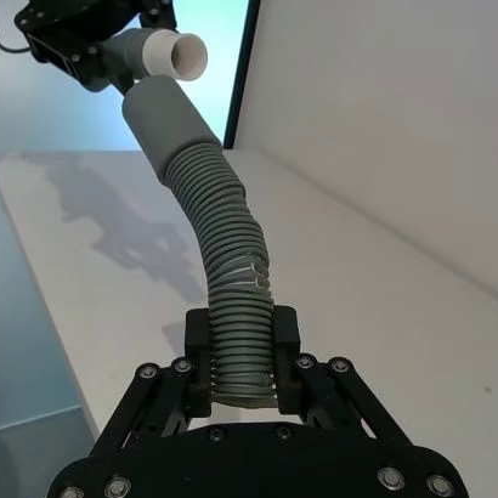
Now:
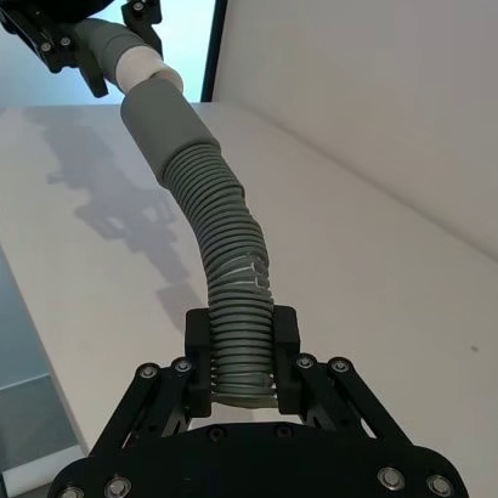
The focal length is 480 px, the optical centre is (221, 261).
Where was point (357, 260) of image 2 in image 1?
[370, 299]
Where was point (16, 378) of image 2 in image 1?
[33, 413]
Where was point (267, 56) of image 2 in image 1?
[286, 108]
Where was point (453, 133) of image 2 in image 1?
[463, 180]
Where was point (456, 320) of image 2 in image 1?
[466, 358]
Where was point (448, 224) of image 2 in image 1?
[460, 267]
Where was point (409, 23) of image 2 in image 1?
[419, 80]
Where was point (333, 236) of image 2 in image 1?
[347, 276]
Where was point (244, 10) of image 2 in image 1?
[265, 66]
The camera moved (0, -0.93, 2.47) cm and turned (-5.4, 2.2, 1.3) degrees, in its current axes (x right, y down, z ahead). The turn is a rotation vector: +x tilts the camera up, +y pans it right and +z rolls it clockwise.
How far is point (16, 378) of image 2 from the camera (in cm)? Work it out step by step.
Match in image 1: (33, 413)
Lens distortion: small
Corrected for the turn = (33, 413) rotated by (5.4, -2.2, -1.3) degrees = (19, 371)
Parallax in y = 371 − 378 = -7 px, too small to triangulate
Estimated depth ≈ 112.3 cm
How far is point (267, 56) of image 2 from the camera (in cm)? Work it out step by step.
Match in image 1: (286, 108)
Lens distortion: small
Corrected for the turn = (286, 108) rotated by (5.4, -2.2, -1.3) degrees = (265, 56)
Parallax in x = 265 − 267 = -2 px, too small to triangulate
Estimated depth ≈ 78.0 cm
